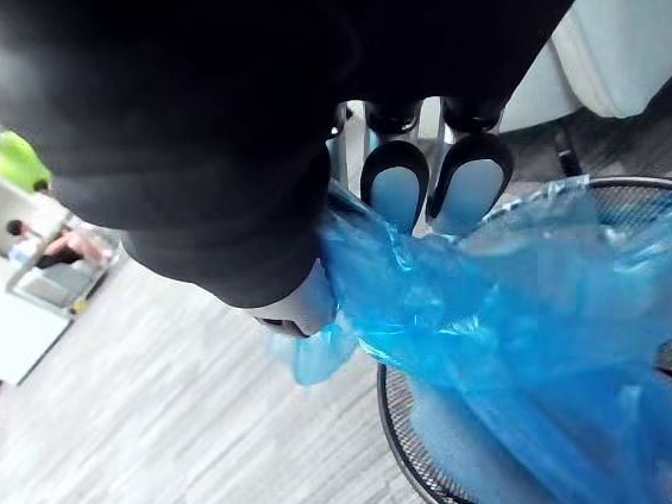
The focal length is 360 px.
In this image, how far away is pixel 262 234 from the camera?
0.066 m

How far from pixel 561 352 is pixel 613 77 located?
0.404 metres

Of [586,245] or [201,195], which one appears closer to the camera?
[201,195]

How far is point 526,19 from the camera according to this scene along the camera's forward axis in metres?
0.051

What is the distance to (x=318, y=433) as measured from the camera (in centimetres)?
63.5

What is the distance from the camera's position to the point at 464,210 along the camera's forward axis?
104 millimetres

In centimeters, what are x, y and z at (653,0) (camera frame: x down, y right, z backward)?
(-26.7, 33.7, -38.1)

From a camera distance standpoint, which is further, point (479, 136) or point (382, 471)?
point (382, 471)

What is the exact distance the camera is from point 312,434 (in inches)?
25.33

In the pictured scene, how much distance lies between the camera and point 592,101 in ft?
1.326

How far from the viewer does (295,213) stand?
69 millimetres

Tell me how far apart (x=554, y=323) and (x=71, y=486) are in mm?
1824

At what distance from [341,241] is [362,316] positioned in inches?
1.09

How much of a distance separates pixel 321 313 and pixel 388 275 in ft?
0.069

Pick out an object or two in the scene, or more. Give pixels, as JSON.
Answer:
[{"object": "small bin", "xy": [409, 462]}]

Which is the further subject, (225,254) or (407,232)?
(407,232)

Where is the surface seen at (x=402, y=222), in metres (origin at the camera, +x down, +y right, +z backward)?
(-0.008, 0.018, -0.098)

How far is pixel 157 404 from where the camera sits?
122.3 cm
